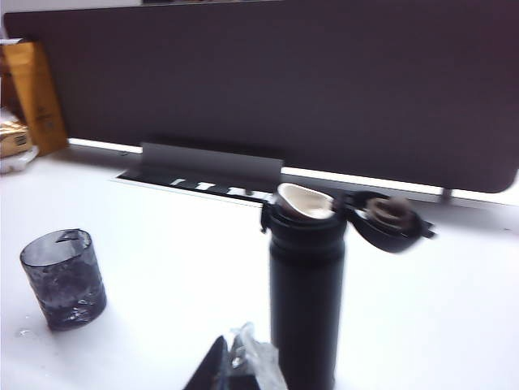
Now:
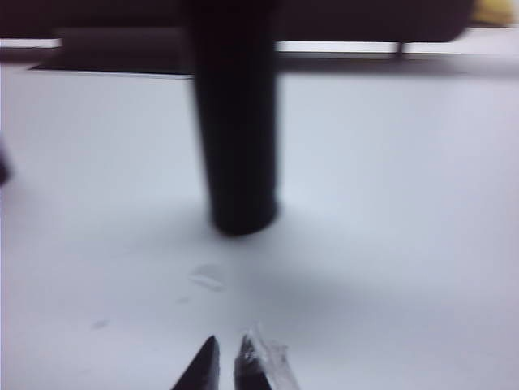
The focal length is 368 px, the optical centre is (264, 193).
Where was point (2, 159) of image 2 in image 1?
[99, 293]
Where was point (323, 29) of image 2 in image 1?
[374, 169]
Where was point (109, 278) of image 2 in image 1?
out of view
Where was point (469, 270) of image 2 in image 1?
out of view
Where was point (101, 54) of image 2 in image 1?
[177, 167]
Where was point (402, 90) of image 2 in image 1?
[448, 245]
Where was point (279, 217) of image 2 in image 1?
out of view
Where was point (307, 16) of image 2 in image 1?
[361, 158]
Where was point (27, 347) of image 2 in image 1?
out of view
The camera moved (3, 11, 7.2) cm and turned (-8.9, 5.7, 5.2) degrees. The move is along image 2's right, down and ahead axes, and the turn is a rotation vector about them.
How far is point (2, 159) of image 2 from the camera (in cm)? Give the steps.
In image 1: (99, 293)
Lens distortion: small
Without the rotation = (99, 293) rotated by (8.9, -5.7, -5.2) degrees = (67, 253)
Parallax in y = 253 - 159 = 94 px
Pixels from centre = 253 - 193 = 60 px
Depth = (focal length · move down - pixels from centre · move ahead) / parallax = (368 · 11 - 60 · 7.2) / 94 = (4048 - 432) / 94 = 3616 / 94 = 38.5 cm
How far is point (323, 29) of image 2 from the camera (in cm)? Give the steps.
In image 1: (374, 169)
Lens distortion: small
Without the rotation = (374, 169) rotated by (8.9, -5.7, -5.2) degrees = (332, 104)
Parallax in y = 104 - 29 = 75 px
Pixels from centre = 104 - 193 = -89 px
Depth = (focal length · move down - pixels from centre · move ahead) / parallax = (368 · 11 - (-89) · 7.2) / 75 = (4048 - (-640.8)) / 75 = 4688.8 / 75 = 62.5 cm
